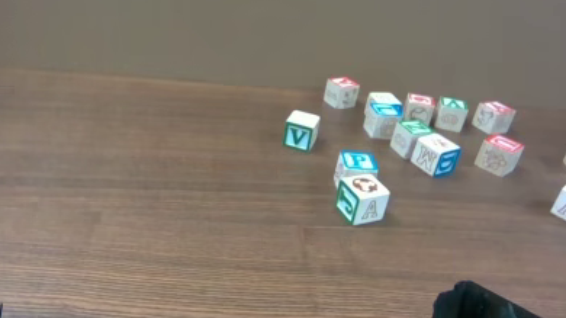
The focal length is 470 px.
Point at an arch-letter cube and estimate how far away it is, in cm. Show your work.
Position in the image: (363, 195)
Endpoints: (337, 199), (388, 199)
Span in pixels = 388 − 337 = 51 px
True span ≈ 4.2 cm
Depth = focal length × true span ÷ span in pixels = 470 × 4.2 ÷ 51 = 38.7 cm
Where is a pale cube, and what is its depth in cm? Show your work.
Position in the image: (437, 153)
Endpoints: (415, 145), (455, 165)
Span in pixels = √((455 − 415)² + (165 − 145)²) = 45 px
True span ≈ 4.4 cm
Depth = focal length × true span ÷ span in pixels = 470 × 4.4 ÷ 45 = 46.0 cm
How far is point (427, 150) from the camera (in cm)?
46.2
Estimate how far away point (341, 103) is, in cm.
58.5
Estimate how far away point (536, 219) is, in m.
0.419
